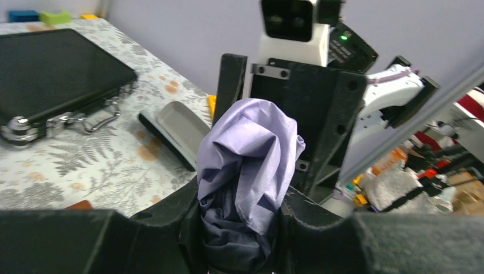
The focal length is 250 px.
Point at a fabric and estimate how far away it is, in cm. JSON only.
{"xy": [251, 148], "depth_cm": 9.1}
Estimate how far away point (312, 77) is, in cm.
19.3
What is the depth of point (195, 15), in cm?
76.4
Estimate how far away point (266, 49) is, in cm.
21.6
